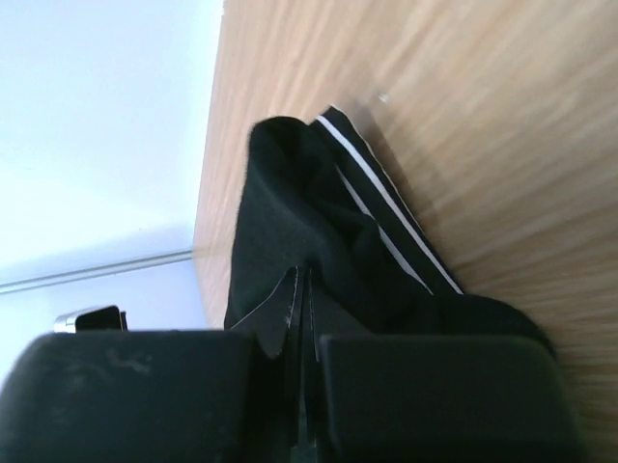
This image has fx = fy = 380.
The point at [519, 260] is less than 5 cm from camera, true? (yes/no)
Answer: no
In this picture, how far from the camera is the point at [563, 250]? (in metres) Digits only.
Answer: 0.09
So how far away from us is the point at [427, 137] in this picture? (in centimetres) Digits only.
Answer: 13
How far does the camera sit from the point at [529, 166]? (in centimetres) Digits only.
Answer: 10
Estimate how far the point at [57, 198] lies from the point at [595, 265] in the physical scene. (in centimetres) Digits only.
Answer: 70
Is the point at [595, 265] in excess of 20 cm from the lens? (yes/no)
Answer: no
